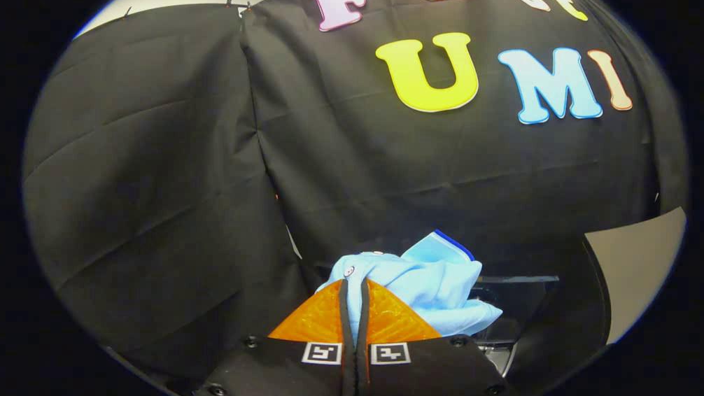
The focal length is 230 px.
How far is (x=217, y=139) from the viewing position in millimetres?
580

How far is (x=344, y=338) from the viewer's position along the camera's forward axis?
7.9 centimetres

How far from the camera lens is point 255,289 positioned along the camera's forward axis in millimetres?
624

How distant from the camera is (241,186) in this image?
63.9 centimetres

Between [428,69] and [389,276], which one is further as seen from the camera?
[428,69]

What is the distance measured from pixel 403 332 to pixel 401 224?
67.7 centimetres

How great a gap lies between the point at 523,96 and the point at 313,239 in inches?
36.62

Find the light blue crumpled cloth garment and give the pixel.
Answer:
(425, 283)

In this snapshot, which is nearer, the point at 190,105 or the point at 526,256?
the point at 190,105

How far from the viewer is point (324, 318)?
0.096 metres

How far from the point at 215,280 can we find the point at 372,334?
64.3 cm

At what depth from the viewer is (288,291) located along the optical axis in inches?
27.38

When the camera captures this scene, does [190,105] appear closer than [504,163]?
Yes

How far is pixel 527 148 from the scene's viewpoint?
55.0cm

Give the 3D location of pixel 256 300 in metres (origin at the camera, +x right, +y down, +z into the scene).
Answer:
(-0.313, 0.388, 0.616)

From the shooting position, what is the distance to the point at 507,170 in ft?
1.973

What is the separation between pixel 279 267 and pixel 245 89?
72.2cm

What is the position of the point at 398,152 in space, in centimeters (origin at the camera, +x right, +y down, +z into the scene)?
(14.4, -16.0, 67.7)
